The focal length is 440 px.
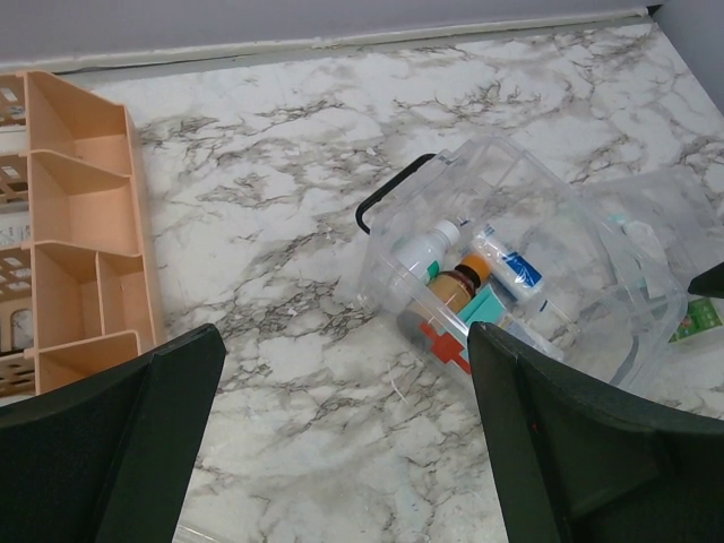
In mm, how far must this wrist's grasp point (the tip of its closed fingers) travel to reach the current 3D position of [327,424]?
256

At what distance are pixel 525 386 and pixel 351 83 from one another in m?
0.502

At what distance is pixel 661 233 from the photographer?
1.687ft

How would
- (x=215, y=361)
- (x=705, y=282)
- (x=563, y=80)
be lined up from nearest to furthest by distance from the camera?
(x=215, y=361) → (x=705, y=282) → (x=563, y=80)

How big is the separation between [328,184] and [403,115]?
135mm

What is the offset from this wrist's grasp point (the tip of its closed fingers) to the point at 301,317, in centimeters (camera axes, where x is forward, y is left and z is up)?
(26.2, 5.3, -1.8)

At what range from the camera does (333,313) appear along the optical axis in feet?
1.370

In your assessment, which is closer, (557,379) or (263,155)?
(557,379)

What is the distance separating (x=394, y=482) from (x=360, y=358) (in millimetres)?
109

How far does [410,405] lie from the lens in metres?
0.397

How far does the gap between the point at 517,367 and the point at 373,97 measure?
0.481m

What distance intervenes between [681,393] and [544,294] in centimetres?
16.8

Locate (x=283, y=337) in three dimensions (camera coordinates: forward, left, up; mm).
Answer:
(402, 75, -54)

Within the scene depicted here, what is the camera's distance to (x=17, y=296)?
0.369 metres

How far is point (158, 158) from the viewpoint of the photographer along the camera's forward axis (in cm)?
45.0

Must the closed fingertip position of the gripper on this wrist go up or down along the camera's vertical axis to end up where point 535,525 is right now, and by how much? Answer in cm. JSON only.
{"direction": "down", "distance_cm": 3.5}

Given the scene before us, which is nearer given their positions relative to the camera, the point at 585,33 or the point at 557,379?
the point at 557,379

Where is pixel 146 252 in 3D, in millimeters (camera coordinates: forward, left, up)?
(373, 186, 21)

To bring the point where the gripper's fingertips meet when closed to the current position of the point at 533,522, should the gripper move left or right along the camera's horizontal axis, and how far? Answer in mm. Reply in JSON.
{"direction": "right", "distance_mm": 44}

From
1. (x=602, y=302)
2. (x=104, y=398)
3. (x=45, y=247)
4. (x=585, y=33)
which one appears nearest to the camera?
(x=104, y=398)

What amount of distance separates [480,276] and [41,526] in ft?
1.260

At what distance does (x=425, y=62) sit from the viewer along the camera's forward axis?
560 millimetres

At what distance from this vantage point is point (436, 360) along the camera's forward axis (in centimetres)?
40.4

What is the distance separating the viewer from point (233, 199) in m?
0.445

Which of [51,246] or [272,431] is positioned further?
[272,431]

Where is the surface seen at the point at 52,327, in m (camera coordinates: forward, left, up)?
(0.310, 0.222, -0.035)

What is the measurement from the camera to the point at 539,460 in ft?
0.302
